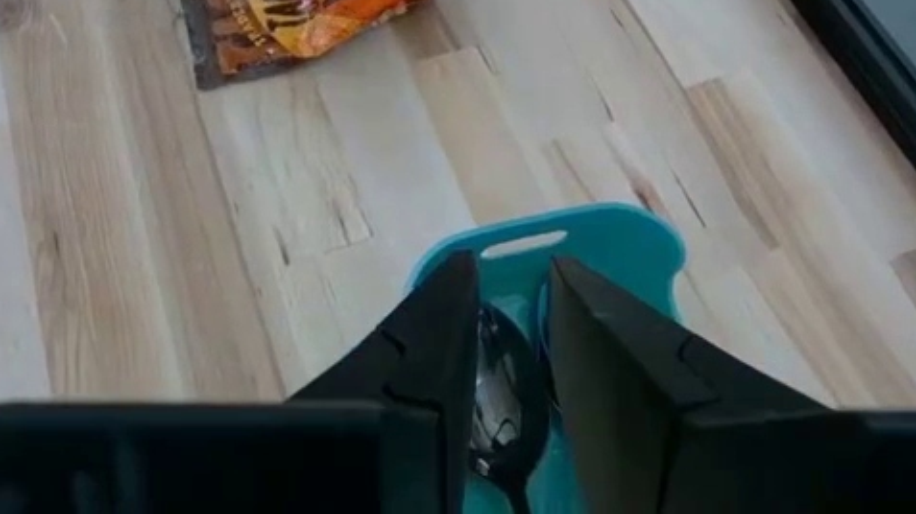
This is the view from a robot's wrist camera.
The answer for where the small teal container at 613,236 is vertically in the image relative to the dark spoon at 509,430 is up.
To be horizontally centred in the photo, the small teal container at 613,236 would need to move left.
